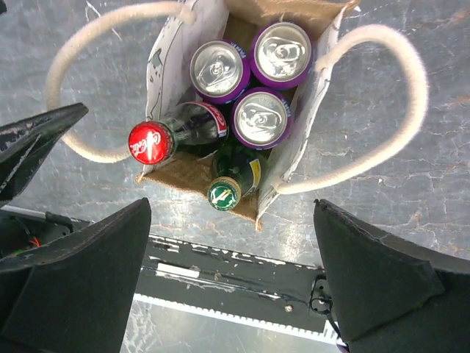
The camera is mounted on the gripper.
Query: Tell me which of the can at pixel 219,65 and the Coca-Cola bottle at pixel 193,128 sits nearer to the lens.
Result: the Coca-Cola bottle
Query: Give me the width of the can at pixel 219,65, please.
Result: 6.0cm
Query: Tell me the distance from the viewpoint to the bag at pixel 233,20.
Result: 36.4cm
